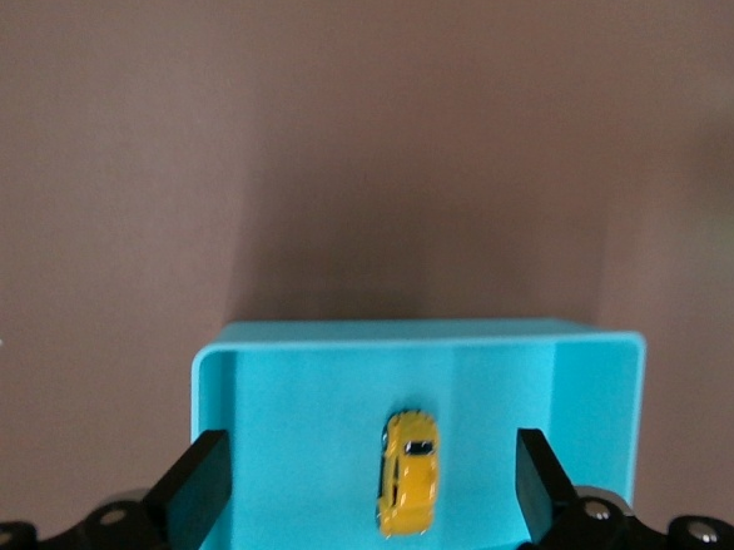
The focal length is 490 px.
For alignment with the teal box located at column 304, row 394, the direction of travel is left.
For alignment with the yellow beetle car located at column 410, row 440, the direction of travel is right.
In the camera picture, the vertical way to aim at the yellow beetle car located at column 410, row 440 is down.
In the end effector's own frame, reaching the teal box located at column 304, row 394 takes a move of 7.0 cm left, 6.9 cm down and 22.0 cm forward.
